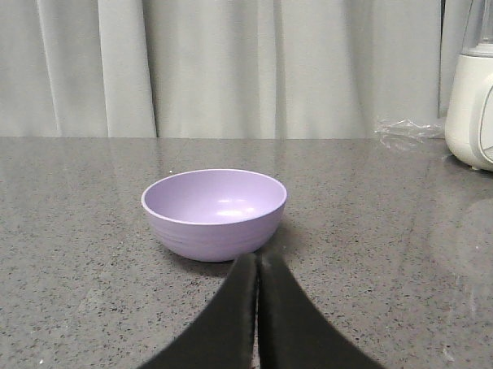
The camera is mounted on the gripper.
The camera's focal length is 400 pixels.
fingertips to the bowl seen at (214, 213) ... 30.9 cm
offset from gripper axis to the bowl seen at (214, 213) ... left: 4.4 cm / down: 11.3 cm
